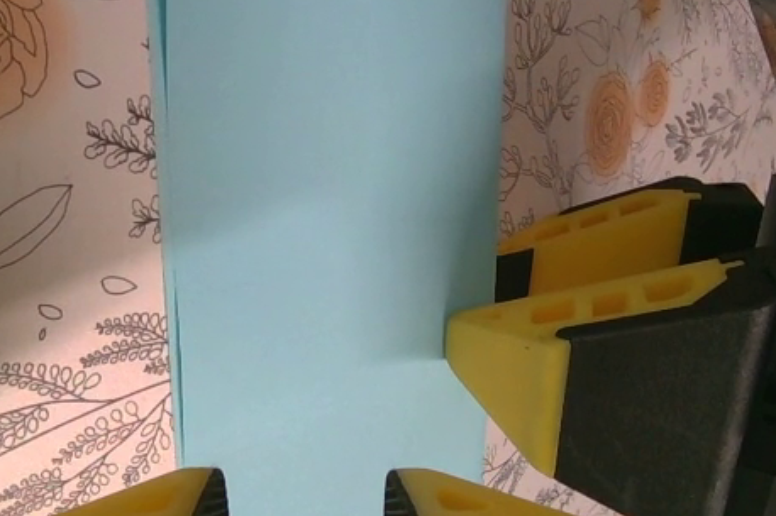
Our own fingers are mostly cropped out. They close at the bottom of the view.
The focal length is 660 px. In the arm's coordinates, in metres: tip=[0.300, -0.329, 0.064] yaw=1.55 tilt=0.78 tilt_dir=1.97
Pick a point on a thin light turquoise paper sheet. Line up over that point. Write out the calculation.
Thin light turquoise paper sheet: at (327, 5)
Spot straight below the gripper: (140, 406)
Gap right in the picture ≈ 0.044 m
Gap up in the picture ≈ 0.079 m
Picture right, in the arm's axes = (cos(yaw), sin(yaw)) = (cos(1.55), sin(1.55)) = (0.021, 1.000)
Picture up, in the arm's axes = (-sin(yaw), cos(yaw)) = (-1.000, 0.021)
Move = gap right × picture right + gap up × picture up = 0.044 × (0.021, 1.000) + 0.079 × (-1.000, 0.021) = (-0.078, 0.046) m
Goal = tip + move = (0.300, -0.329) + (-0.078, 0.046) = (0.222, -0.283) m
Distance to move = √((-0.078)² + 0.046²) = 0.091 m
Lined up to begin with (within 0.02 m)? 0.091 ≥ 0.02, so no
